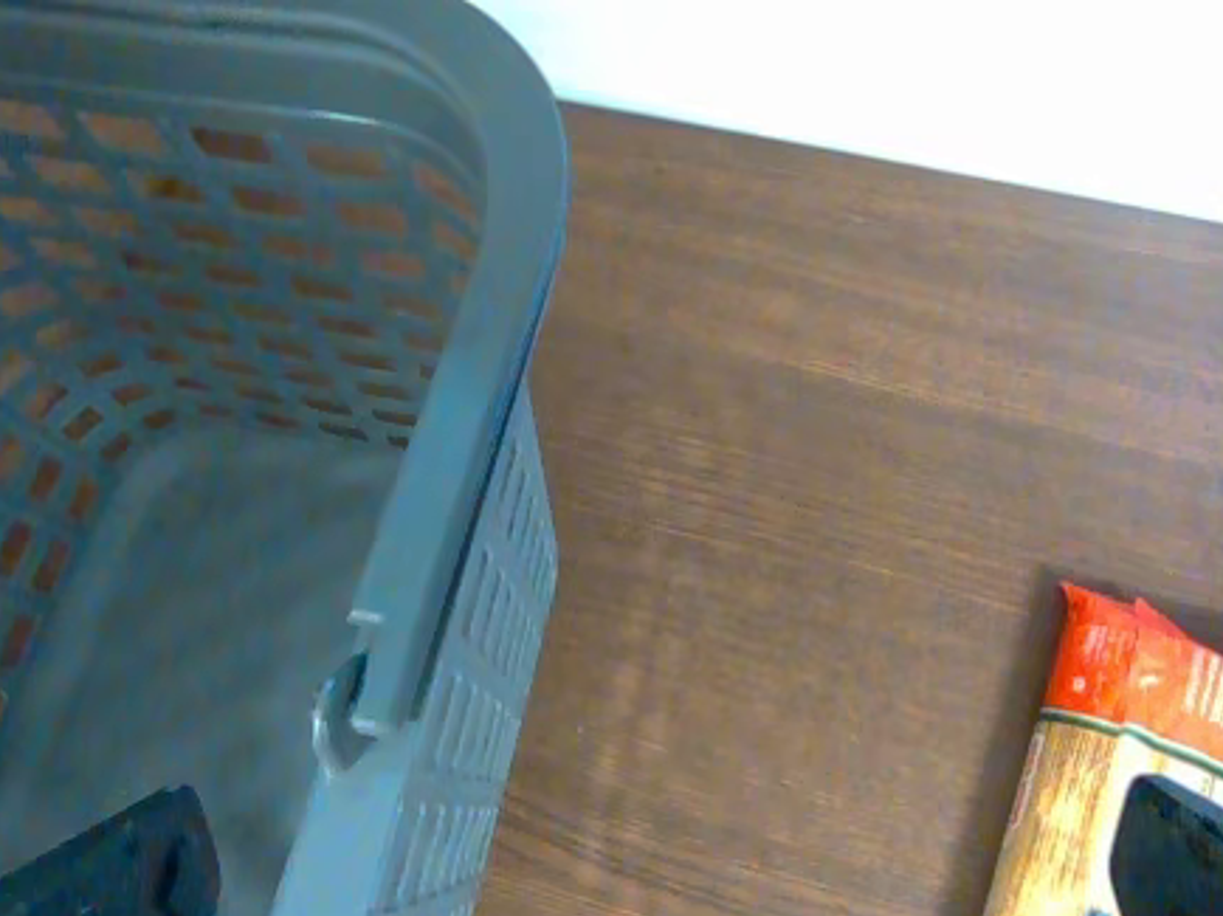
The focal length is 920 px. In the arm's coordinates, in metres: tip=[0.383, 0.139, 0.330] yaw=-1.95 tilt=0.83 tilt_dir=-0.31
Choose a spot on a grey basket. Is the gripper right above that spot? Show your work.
Grey basket: at (164, 226)
Where the gripper would land: (723, 861)
Offset right in the image: about -0.188 m
Offset up in the image: about 0.203 m
Image right, in the arm's axes = (cos(yaw), sin(yaw)) = (cos(-1.95), sin(-1.95)) = (-0.370, -0.929)
Image up, in the arm's axes = (-sin(yaw), cos(yaw)) = (0.929, -0.370)
Move = offset right * image right + offset up * image up = -0.188 * (-0.370, -0.929) + 0.203 * (0.929, -0.370) = (0.258, 0.100) m
New position = tip + move = (0.383, 0.139) + (0.258, 0.100) = (0.641, 0.239) m
Distance to move = sqrt(0.258^2 + 0.100^2) = 0.277 m
Lined up (within 0.02 m)? 0.277 >= 0.02, so no
